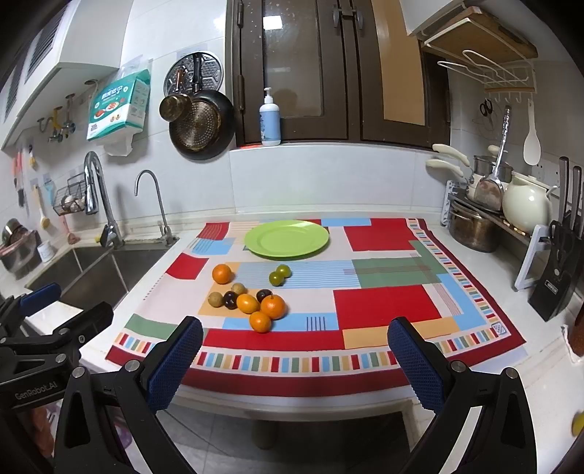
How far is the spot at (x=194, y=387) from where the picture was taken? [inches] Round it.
9 in
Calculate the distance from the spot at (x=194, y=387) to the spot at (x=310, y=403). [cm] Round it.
15 cm
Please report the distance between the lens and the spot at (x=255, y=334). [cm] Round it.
32 cm
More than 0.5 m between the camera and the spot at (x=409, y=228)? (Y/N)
Y
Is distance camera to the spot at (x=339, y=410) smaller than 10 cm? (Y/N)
N
